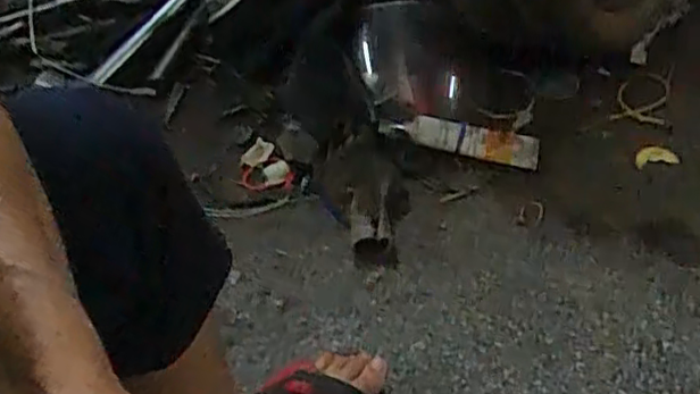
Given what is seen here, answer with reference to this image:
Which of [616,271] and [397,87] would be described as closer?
[616,271]

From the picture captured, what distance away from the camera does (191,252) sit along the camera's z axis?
1035 mm

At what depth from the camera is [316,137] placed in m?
1.005

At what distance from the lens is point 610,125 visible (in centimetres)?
96.1

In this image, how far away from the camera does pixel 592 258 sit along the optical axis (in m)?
0.835

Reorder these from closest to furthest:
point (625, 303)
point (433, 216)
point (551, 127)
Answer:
point (625, 303) → point (433, 216) → point (551, 127)

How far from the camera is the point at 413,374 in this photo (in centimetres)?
75.9

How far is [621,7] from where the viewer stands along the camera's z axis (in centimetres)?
96.5

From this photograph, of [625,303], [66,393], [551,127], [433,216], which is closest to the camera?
[66,393]

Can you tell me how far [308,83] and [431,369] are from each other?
48.1 cm

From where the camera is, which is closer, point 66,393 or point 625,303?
point 66,393

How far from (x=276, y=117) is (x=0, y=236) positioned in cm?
79.5

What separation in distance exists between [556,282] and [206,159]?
0.509 metres

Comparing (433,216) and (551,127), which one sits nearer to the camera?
(433,216)

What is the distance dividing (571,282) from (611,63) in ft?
1.347

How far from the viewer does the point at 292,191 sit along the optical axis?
96.1 centimetres

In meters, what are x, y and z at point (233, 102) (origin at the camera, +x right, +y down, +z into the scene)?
(-0.176, -0.143, 1.118)

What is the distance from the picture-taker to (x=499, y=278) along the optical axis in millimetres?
833

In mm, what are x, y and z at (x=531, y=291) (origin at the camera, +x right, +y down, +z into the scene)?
(200, 104, 812)

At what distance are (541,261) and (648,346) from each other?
148 millimetres

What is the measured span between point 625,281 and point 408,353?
0.827 ft

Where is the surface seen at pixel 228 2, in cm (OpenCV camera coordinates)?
(-20.0, -32.1, 121.7)

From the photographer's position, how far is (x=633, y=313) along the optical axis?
2.536ft
